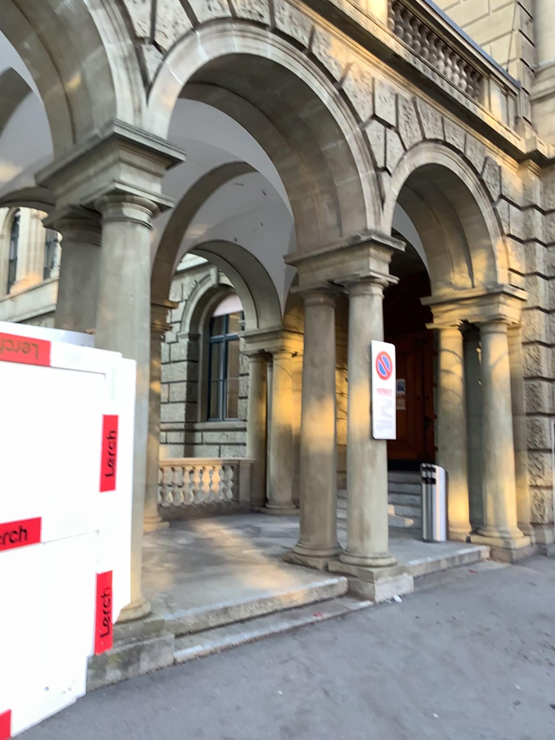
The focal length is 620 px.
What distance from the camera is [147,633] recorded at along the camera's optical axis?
417cm

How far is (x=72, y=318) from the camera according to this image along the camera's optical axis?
4.79 meters

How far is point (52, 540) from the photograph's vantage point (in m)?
3.55

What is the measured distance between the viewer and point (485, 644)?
180 inches

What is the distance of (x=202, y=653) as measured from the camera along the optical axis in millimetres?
4324

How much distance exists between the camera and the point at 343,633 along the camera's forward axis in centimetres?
482

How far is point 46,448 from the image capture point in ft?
11.6

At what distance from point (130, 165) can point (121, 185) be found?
0.18 m

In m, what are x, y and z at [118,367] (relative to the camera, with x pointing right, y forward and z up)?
(-1.05, 4.09, -0.03)

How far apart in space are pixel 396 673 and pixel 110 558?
2030 mm

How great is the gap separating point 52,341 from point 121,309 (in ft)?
2.46

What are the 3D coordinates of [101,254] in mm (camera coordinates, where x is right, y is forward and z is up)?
(-1281, 4496, 786)

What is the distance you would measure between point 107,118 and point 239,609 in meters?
3.90

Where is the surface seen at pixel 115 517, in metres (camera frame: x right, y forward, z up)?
(-1.06, 4.07, -1.03)

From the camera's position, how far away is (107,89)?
4.56m

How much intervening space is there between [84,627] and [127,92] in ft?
12.2

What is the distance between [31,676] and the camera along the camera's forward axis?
3.42 metres
